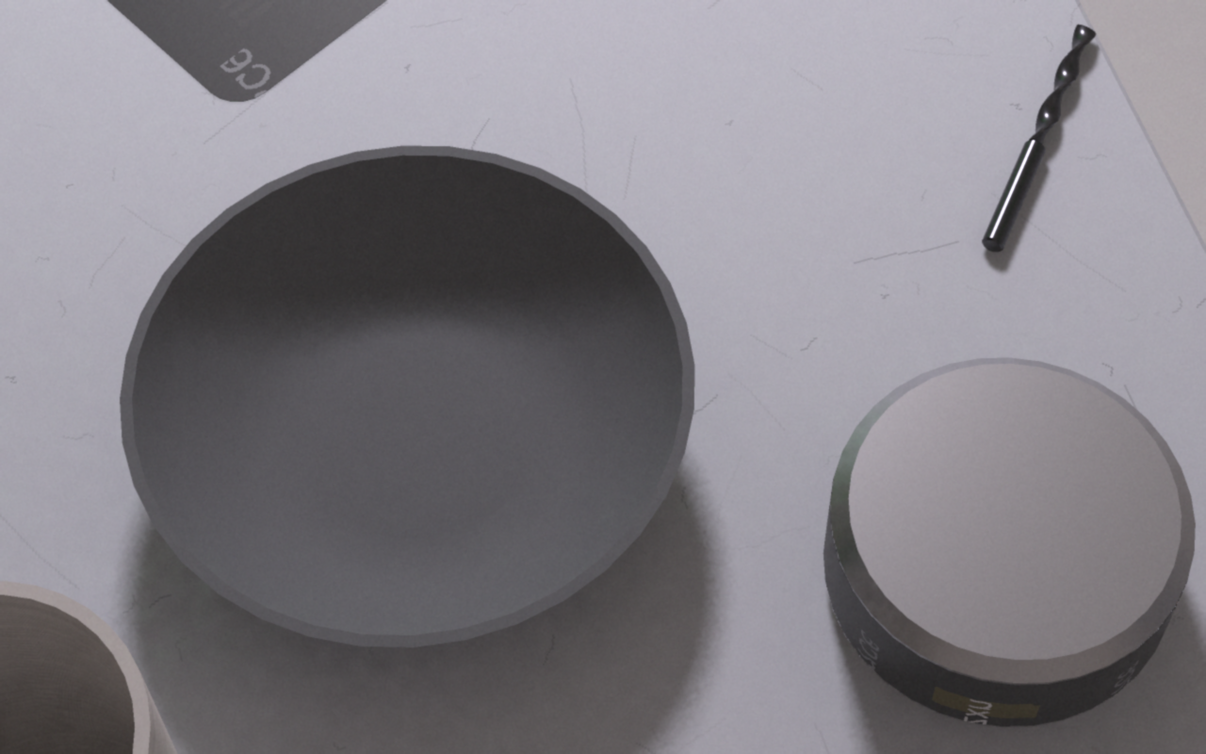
**Question:** Do you think the surface at x=1125, y=72 or the surface at x=388, y=176 is closer to the camera?
**Answer:** The surface at x=388, y=176

**Question:** Is the surface at x=1139, y=46 nearer to the camera than the bowl at x=407, y=396, or the other way round?
**Answer:** The bowl at x=407, y=396

**Question:** Tell me how far into the scene the can at x=1006, y=541 sits, measured from the camera. (in mm)
**Answer:** Around 573 millimetres

**Question:** What distance separates the surface at x=305, y=409 from the camera? (in mm)
**Answer:** Around 629 millimetres

**Question:** How much distance separates the camera from the surface at x=1187, y=557? (in mm)
**Answer:** Around 573 millimetres

**Question:** Please report the distance between the lens and the surface at x=515, y=170. (in mm)
**Answer:** Around 630 millimetres

**Question:** What's the depth to the surface at x=1062, y=309? (in mm)
**Answer:** Around 644 millimetres

